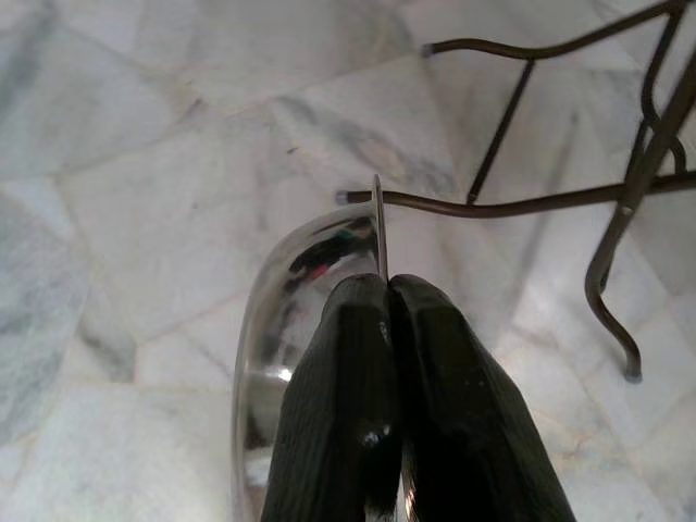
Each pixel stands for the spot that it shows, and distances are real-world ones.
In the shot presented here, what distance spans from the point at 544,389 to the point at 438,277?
27.2 centimetres

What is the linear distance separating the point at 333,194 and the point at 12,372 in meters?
0.571

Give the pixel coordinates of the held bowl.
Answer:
(285, 327)

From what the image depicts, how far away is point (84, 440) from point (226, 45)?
74.6cm

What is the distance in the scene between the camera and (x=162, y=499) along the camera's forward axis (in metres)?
0.625

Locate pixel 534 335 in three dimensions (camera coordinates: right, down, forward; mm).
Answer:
(332, 131, 812)

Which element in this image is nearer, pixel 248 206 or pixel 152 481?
pixel 152 481

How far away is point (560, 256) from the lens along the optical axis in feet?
2.860

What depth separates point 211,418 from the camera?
26.29 inches

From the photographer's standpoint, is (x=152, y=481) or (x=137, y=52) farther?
(x=137, y=52)

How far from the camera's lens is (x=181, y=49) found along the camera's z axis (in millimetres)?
860

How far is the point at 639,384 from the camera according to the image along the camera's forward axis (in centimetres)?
83.2

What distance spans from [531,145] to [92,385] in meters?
0.923

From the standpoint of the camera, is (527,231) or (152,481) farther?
(527,231)

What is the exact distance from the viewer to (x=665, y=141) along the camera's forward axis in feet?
1.403

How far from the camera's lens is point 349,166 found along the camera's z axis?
844 millimetres

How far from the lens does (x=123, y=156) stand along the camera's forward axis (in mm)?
795

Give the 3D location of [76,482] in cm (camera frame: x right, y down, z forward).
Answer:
(-38.6, 30.3, 61.3)
